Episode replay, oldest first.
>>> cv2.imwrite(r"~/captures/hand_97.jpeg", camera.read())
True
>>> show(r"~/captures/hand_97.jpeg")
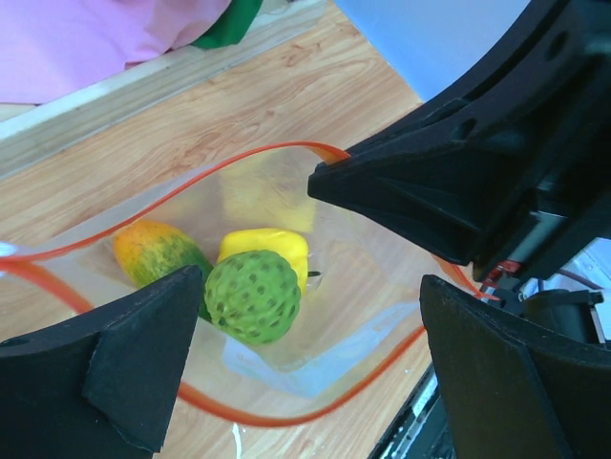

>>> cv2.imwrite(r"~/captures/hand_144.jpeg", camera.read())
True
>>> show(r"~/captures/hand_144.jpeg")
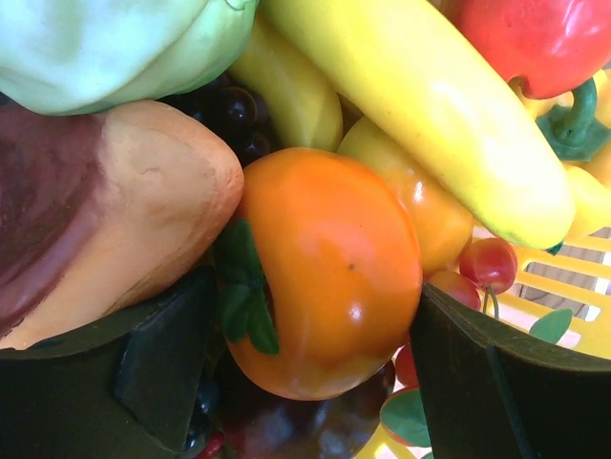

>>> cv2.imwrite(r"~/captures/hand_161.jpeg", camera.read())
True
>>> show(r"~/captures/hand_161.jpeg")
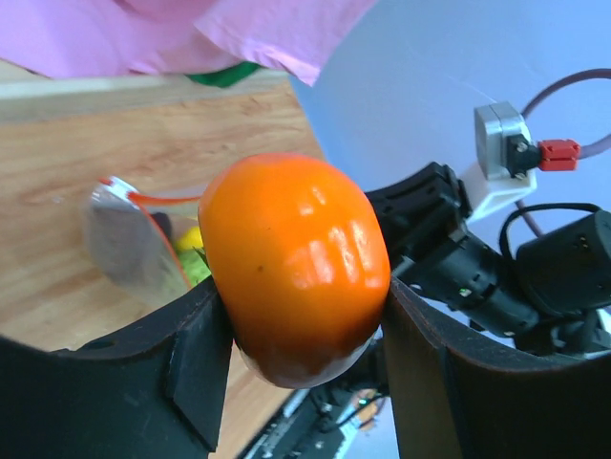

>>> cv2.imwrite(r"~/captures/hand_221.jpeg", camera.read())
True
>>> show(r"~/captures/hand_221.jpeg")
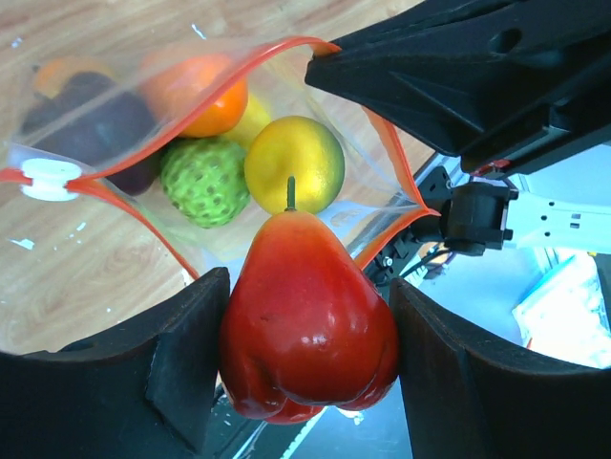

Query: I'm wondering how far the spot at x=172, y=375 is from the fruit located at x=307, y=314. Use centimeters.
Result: Approx. 4.0 cm
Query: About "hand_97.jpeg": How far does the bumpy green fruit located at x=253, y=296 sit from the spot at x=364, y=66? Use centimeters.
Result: Approx. 46.9 cm
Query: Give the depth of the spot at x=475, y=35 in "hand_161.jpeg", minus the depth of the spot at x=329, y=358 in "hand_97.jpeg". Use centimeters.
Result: 23.8 cm
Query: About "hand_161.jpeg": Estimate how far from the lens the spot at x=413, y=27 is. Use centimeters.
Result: Approx. 68.1 cm
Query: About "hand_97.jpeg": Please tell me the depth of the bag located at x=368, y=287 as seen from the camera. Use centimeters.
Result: Approx. 45.2 cm
